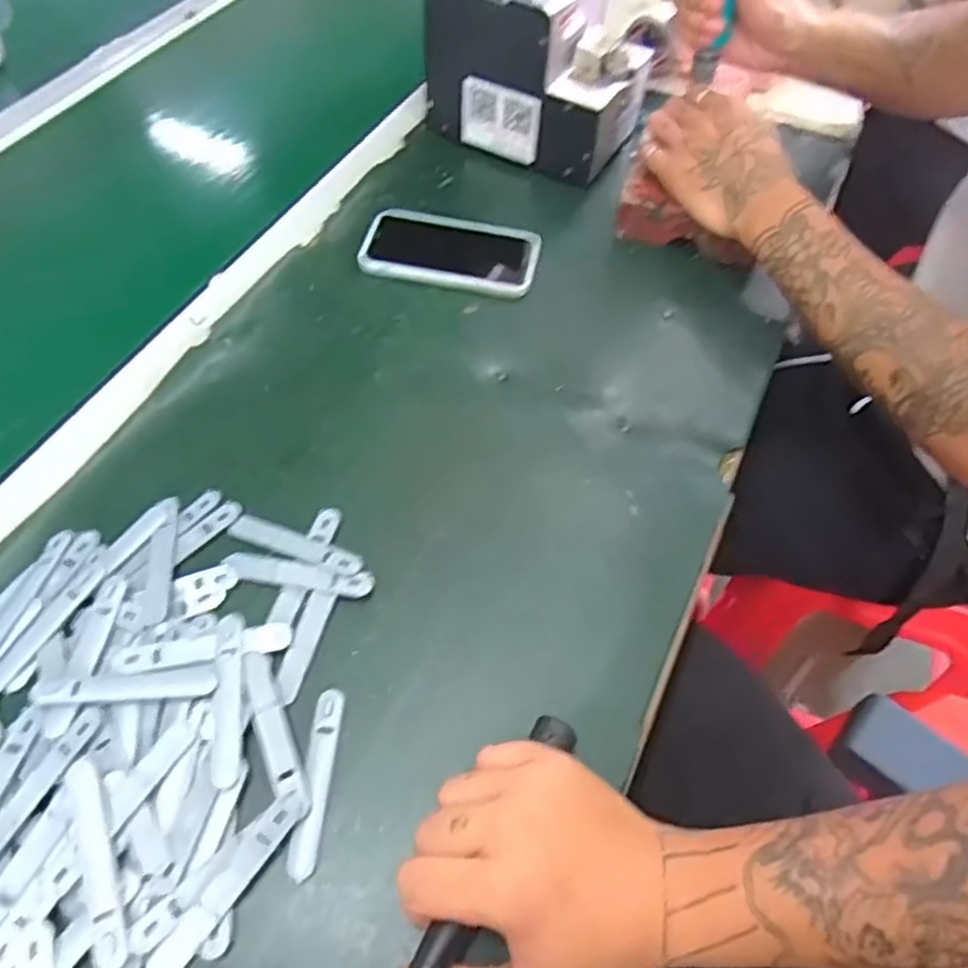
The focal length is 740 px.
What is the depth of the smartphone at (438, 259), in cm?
63.0
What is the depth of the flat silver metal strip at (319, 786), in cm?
39.6
